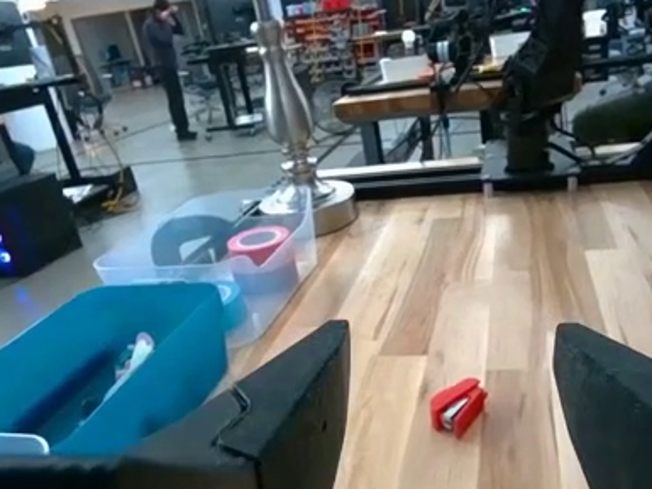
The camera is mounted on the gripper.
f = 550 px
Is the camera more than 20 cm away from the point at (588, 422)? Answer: No
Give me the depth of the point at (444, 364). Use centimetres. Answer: About 40.4 cm
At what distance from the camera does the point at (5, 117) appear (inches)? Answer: About 148.0 in
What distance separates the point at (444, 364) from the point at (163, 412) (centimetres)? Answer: About 19.8 cm
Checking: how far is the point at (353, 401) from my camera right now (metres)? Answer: About 0.388 m
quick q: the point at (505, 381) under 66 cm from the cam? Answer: Yes
